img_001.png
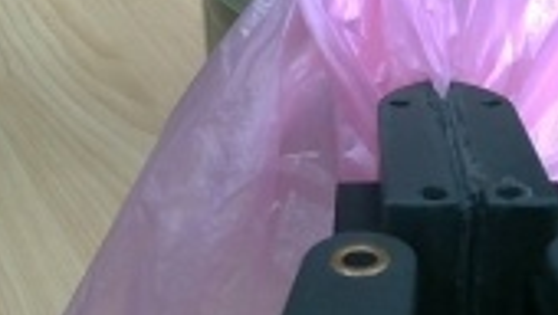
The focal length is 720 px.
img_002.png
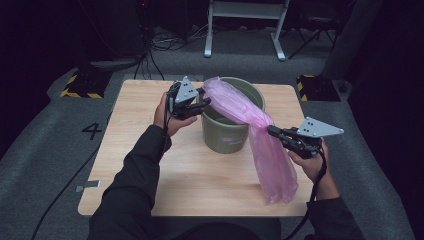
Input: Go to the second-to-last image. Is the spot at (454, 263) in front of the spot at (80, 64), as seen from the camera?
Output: Yes.
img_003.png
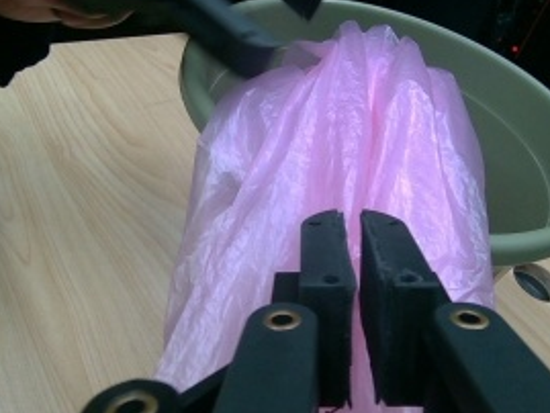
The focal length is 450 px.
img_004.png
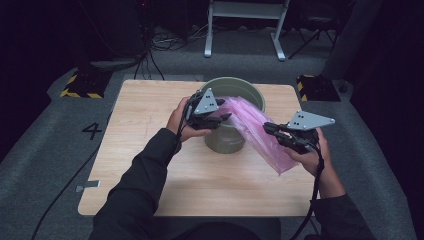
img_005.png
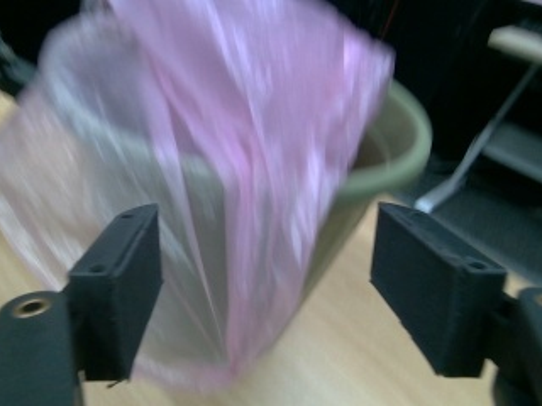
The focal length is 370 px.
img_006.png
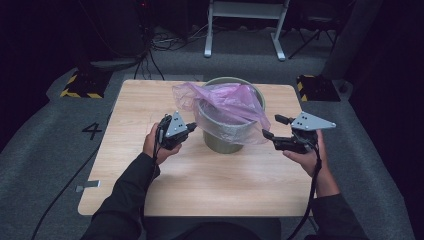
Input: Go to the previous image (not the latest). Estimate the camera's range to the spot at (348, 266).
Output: 400 mm.
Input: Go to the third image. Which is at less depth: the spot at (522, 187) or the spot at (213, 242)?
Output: The spot at (213, 242).
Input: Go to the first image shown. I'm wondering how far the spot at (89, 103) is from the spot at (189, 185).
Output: 323 mm.
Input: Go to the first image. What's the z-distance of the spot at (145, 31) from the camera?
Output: 501 mm.
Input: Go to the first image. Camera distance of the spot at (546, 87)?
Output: 125 mm.
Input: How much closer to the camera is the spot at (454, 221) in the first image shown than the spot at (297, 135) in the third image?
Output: 64 mm.
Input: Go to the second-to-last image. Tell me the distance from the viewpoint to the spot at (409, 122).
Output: 228 mm.
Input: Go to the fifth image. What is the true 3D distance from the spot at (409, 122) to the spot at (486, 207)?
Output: 1949 mm.
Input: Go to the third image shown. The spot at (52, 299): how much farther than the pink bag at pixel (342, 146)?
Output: 190 mm.
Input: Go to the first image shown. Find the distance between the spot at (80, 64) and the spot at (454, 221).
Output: 420 mm.
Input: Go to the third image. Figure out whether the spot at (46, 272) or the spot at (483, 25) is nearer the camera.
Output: The spot at (46, 272).
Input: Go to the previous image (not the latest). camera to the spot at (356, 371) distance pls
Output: 308 mm.
